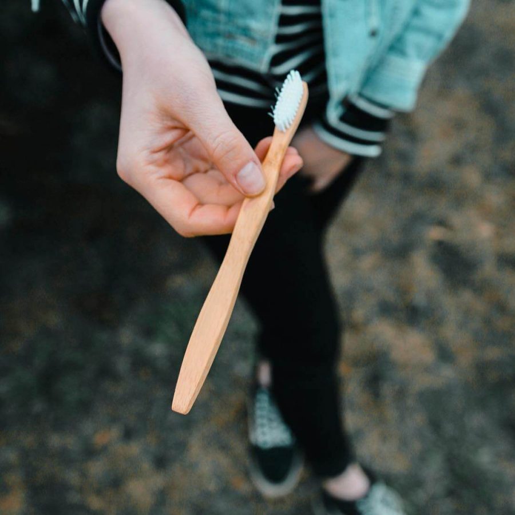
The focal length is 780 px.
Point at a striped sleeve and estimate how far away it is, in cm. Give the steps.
Pixel: (355, 126)
Endpoints: (314, 129), (389, 124)
Span in pixels = √((389 - 314)² + (129 - 124)²) = 75 px
Actual span ≈ 10.6 cm
Distance = focal length · actual span / span in pixels = 780 · 10.6 / 75 = 110.2 cm
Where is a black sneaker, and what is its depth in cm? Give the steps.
Pixel: (271, 447)
Endpoints: (258, 386), (281, 495)
Span in pixels = √((281 - 258)² + (495 - 386)²) = 111 px
Actual span ≈ 20.2 cm
Distance = focal length · actual span / span in pixels = 780 · 20.2 / 111 = 141.9 cm
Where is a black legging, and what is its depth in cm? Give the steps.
Pixel: (298, 305)
Endpoints: (264, 110), (321, 474)
Span in pixels = √((321 - 264)² + (474 - 110)²) = 368 px
Actual span ≈ 51.5 cm
Distance = focal length · actual span / span in pixels = 780 · 51.5 / 368 = 109.2 cm
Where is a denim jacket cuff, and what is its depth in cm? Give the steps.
Pixel: (395, 82)
Endpoints: (367, 97), (427, 65)
Span in pixels = √((427 - 367)² + (97 - 65)²) = 68 px
Actual span ≈ 9.5 cm
Distance = focal length · actual span / span in pixels = 780 · 9.5 / 68 = 109.0 cm
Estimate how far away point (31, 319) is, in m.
1.498
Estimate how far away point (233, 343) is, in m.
1.542
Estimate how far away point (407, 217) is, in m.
1.748
